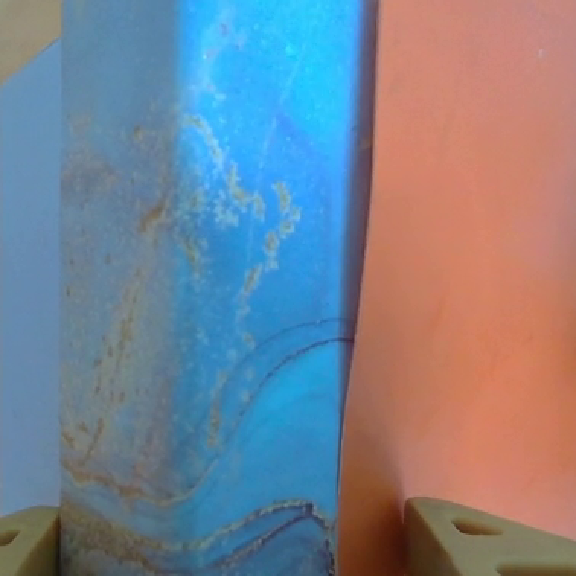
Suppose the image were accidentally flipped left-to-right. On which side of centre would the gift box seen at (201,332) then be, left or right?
Right

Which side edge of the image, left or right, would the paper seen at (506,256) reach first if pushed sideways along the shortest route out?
Right

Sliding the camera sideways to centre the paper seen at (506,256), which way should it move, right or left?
Right

